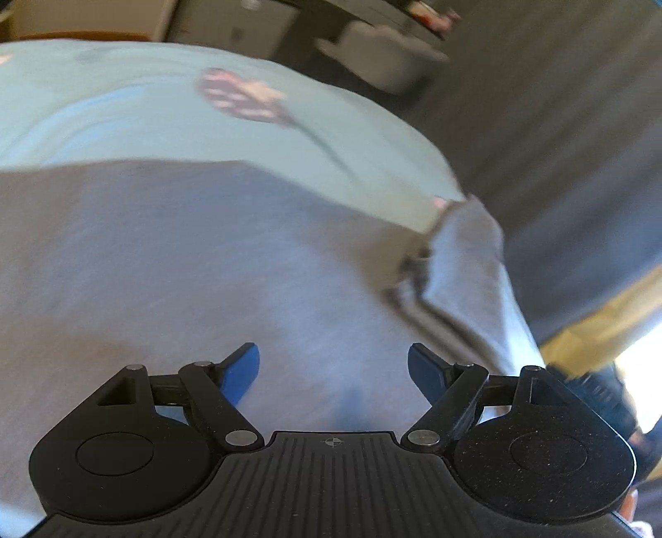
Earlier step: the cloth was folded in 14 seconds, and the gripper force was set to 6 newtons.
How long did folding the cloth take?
Folding the cloth took 14 seconds.
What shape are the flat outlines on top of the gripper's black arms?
Round, like circles
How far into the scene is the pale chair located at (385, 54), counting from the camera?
98.9 cm
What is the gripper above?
A bed-like surface with grey and pale blue fabric
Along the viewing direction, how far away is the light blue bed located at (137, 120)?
22.3 cm
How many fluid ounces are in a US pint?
There are 16 US fluid ounces in a US pint.
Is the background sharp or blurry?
Somewhat blurry
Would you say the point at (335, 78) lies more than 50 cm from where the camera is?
Yes
